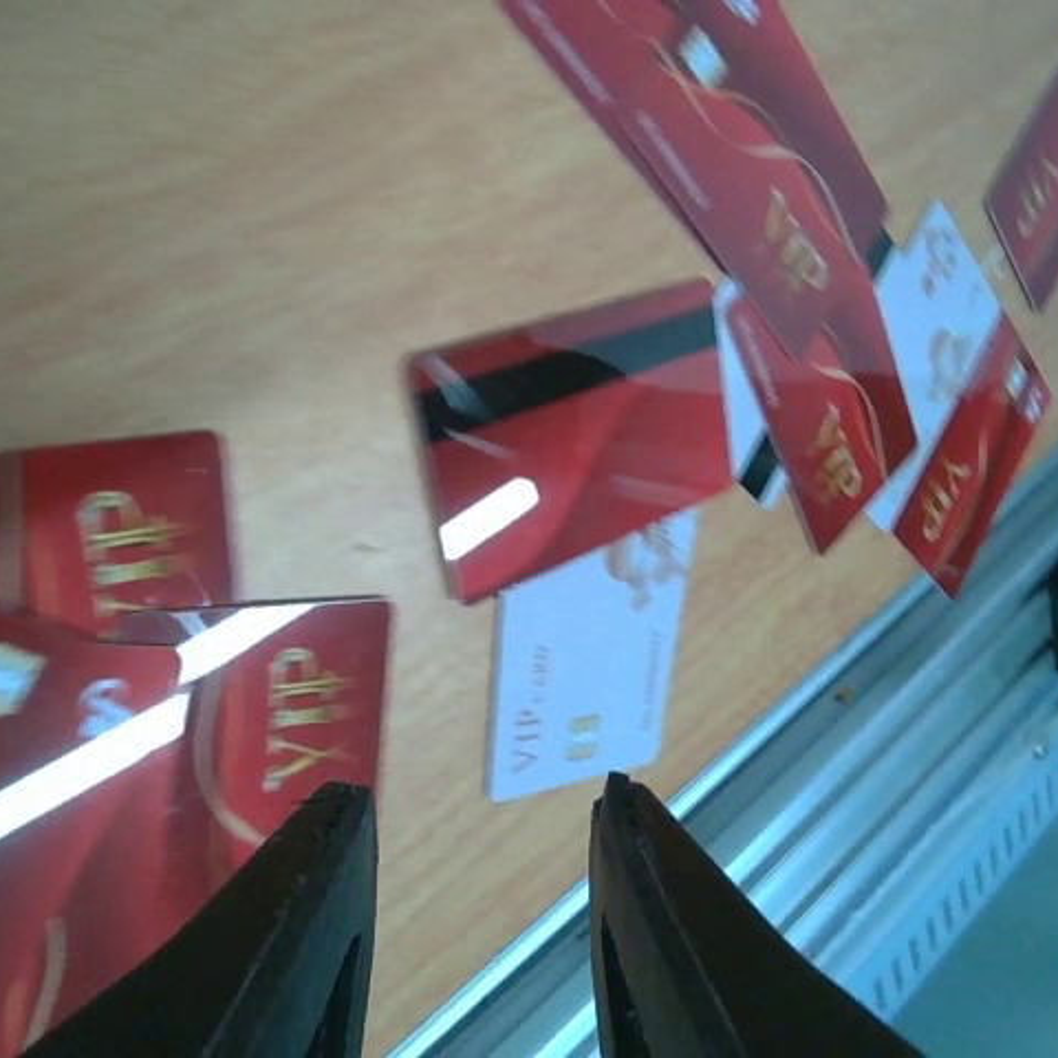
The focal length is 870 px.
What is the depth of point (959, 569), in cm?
29.6
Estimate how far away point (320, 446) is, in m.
0.162
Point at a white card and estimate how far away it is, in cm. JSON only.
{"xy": [589, 629], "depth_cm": 20.8}
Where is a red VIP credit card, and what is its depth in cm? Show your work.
Location: (84, 534)
Opposite edges: (41, 448), (61, 621)
Span in pixels = √((61 - 41)² + (621 - 448)²) = 174 px
Actual span ≈ 2.9 cm
Distance from the camera = focal length × actual span / span in pixels = 870 × 2.9 / 174 = 14.5 cm
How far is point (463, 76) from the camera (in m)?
0.163
